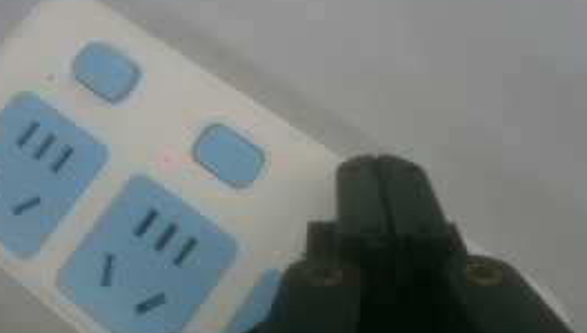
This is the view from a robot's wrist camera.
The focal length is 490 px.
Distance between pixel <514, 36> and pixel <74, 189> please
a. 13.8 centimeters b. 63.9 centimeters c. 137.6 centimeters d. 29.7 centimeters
a
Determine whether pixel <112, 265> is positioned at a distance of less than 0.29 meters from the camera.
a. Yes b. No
a
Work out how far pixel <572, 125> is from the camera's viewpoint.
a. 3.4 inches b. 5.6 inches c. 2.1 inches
b
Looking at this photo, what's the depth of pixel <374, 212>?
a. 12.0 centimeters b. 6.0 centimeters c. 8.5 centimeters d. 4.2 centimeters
c
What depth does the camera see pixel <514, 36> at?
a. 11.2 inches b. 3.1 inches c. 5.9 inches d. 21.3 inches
c
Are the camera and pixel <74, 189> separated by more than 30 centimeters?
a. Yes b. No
b
